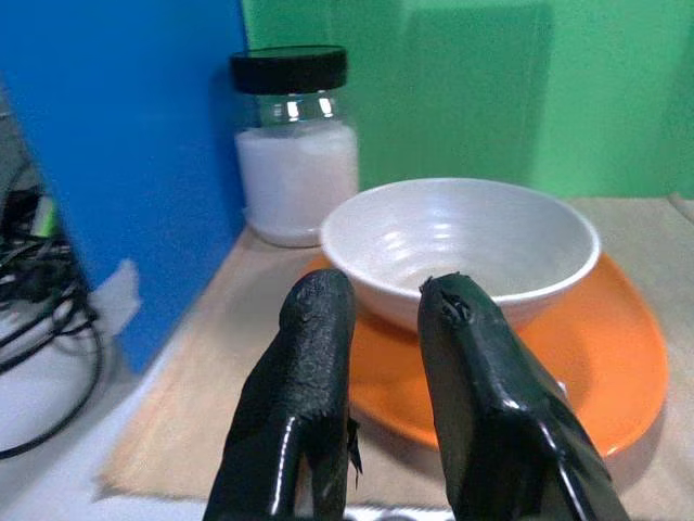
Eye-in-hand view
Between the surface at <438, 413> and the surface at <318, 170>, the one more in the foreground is the surface at <438, 413>.
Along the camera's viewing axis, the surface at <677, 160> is 42.7 centimeters out.
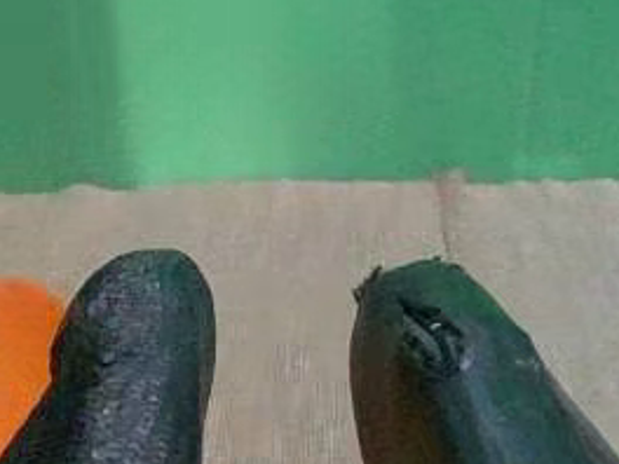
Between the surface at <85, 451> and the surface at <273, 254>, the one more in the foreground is the surface at <85, 451>.
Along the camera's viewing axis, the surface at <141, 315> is 8.0 centimeters out.
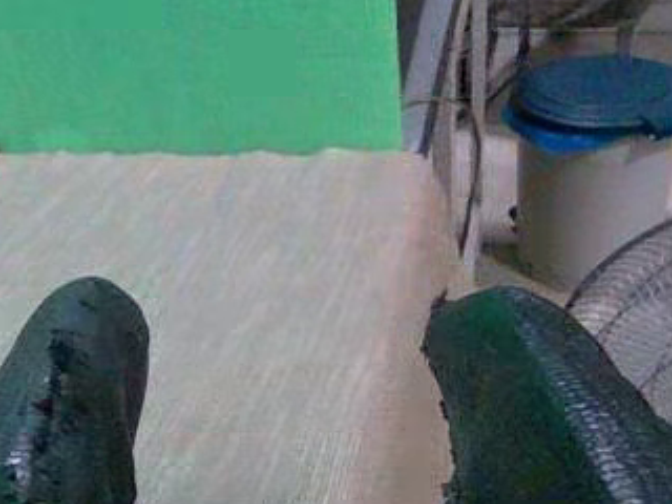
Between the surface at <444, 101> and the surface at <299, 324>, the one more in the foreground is the surface at <299, 324>.
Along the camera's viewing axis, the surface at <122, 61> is 36.2 centimeters out.
